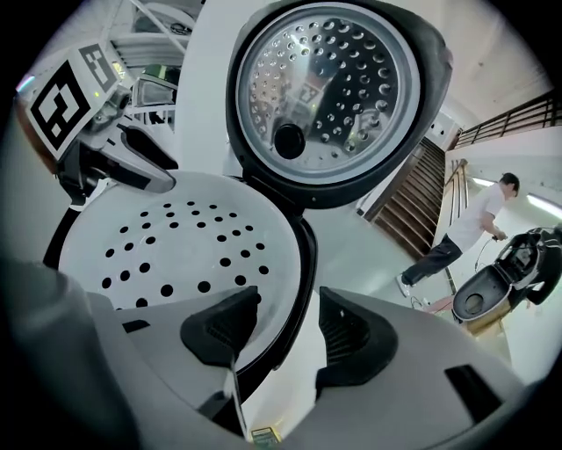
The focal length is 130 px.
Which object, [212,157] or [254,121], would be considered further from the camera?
[212,157]

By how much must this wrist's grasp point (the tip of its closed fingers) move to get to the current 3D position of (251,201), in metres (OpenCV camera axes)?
(-0.036, -0.080, 0.049)

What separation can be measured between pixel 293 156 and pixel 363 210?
2090 mm

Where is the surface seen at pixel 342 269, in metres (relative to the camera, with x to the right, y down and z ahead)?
(0.536, 0.444, 1.209)

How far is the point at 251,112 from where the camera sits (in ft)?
0.522

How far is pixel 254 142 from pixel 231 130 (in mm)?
48

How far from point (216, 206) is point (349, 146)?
17.1 cm

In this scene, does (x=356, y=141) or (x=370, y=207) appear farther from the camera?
(x=370, y=207)

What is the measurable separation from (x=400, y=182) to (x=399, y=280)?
126.4 centimetres

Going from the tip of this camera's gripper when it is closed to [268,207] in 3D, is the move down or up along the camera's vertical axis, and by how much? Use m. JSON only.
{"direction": "up", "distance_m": 0.071}

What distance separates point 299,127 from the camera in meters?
0.141

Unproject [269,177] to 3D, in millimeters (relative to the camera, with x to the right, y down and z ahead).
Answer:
(-27, -70, 190)

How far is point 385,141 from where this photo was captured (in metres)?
0.096

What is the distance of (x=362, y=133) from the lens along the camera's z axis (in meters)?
0.107

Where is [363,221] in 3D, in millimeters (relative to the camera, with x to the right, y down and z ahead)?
(1185, -32, 1886)

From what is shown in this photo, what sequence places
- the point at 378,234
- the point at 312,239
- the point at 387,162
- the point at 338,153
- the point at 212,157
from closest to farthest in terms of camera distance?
the point at 387,162, the point at 338,153, the point at 312,239, the point at 212,157, the point at 378,234

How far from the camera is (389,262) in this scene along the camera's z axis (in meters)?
1.430

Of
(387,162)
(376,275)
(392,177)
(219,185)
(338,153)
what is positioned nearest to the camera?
(387,162)

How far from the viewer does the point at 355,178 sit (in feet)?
0.415

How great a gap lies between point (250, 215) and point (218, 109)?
0.720 meters

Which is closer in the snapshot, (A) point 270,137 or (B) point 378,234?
(A) point 270,137

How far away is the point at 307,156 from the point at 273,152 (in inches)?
2.13

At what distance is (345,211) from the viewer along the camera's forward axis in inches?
76.13

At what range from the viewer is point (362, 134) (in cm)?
10.8

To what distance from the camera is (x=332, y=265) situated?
1.212m

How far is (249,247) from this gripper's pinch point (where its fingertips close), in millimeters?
56

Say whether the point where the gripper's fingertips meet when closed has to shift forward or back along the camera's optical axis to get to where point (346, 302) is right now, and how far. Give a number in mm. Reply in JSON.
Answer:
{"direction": "back", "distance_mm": 31}
